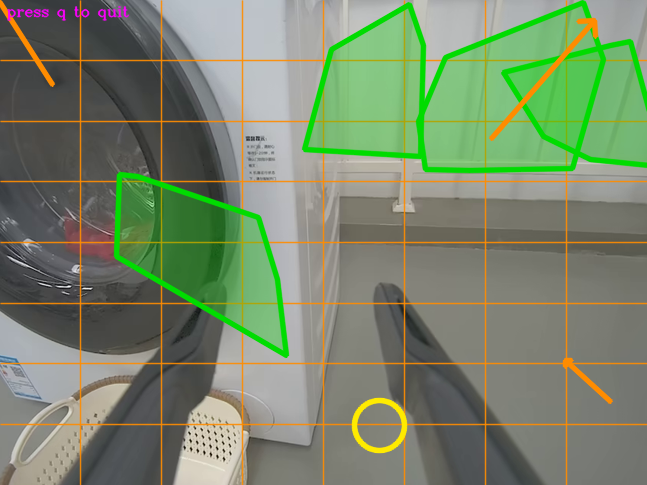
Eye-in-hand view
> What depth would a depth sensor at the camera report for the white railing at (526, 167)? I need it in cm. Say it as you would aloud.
one hundred twenty-nine centimetres
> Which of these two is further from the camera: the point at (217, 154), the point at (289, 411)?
the point at (289, 411)
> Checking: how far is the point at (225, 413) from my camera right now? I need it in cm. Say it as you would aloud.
fifty-four centimetres
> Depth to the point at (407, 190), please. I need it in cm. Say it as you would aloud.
one hundred thirty-seven centimetres
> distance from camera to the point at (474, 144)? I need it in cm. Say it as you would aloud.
one hundred thirty-one centimetres
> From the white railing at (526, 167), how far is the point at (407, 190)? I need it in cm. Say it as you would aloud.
thirty-eight centimetres
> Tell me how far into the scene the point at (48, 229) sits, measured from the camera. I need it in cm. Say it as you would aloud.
fifty-five centimetres
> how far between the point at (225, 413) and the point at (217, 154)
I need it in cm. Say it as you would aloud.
thirty-nine centimetres
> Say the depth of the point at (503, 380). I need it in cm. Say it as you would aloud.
seventy-five centimetres
